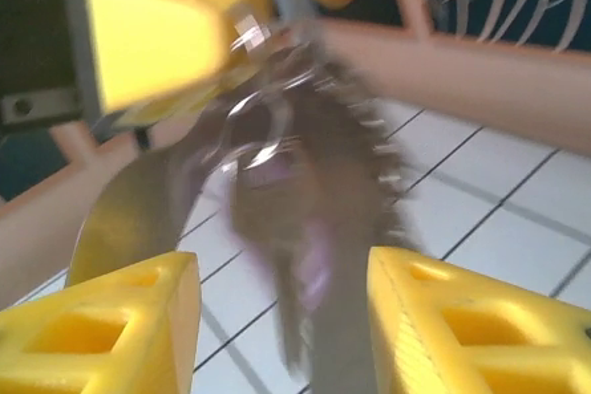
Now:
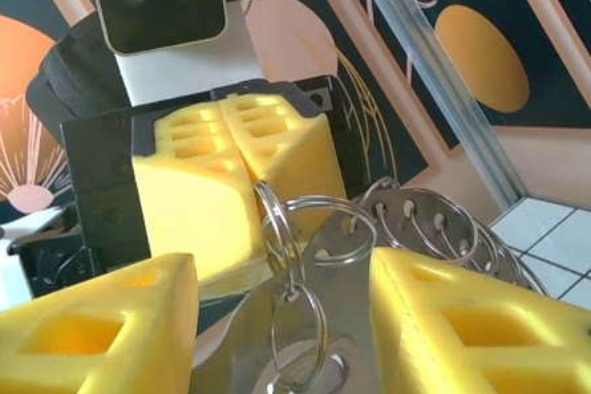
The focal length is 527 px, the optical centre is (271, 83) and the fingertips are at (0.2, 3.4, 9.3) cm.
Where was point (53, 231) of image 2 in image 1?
out of view
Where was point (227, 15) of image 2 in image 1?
out of view
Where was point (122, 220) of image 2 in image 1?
[24, 50]
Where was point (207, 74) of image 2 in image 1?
out of view
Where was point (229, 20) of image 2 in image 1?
out of view
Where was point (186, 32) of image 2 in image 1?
out of view
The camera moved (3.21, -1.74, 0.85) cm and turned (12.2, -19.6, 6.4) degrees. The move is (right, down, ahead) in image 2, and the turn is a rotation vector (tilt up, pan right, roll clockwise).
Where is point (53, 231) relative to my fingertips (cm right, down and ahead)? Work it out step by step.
In image 1: out of view, so can't triangulate
Estimated depth ≈ 29.1 cm
Right of the camera ≈ -12.2 cm
Down from the camera ≈ 8.2 cm
From the fingertips = (right, down, depth) − fingertips = (-12.2, 8.2, 29.1) − (0.2, 3.4, 9.3) = (-12.4, 4.8, 19.8) cm
Would closing now pinch that exact spot? no
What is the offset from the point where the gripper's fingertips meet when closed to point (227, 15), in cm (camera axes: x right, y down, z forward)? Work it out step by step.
In image 1: out of view, so can't triangulate
Estimated depth ≈ 19.0 cm
Right of the camera = (x − centre x) × depth / focal length = (227 − 271) × 19.0 / 527 = -1.6 cm
Down from the camera = (y − centre y) × depth / focal length = (15 − 83) × 19.0 / 527 = -2.5 cm
From the fingertips = (right, down, depth) − fingertips = (-1.6, -2.5, 19.0) − (0.2, 3.4, 9.3) = (-1.8, -5.9, 9.7) cm
Would closing now pinch that exact spot? no
